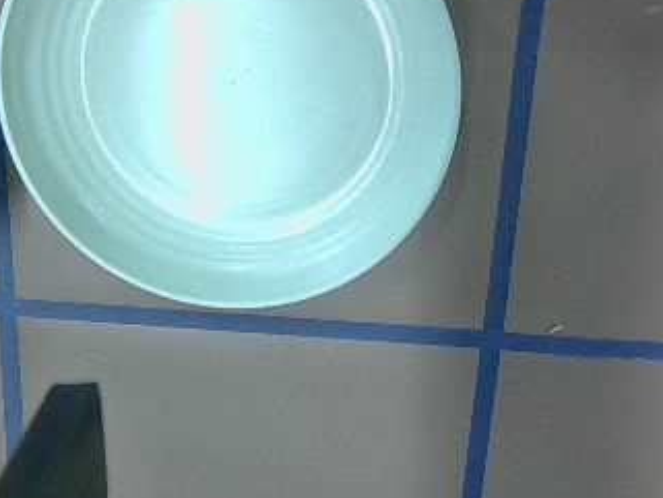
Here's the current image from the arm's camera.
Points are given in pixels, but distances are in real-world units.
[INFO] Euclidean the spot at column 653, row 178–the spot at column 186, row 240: 21.4 cm
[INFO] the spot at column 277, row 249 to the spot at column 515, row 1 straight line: 15.2 cm
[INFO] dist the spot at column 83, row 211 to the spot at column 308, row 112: 11.1 cm
